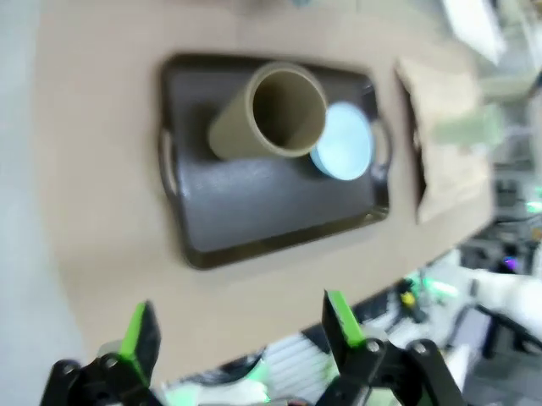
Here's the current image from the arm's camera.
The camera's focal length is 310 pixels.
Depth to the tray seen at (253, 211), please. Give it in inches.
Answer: 17.5 in from the camera.
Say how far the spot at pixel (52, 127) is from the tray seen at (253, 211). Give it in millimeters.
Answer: Somewhere around 300 mm.
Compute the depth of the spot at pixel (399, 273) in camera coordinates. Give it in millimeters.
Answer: 613 mm.
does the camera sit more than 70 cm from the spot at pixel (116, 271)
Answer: Nope.
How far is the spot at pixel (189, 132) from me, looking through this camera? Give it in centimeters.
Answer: That's 39.3 cm.
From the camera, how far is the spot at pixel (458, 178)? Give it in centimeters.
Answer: Approximately 70.2 cm.
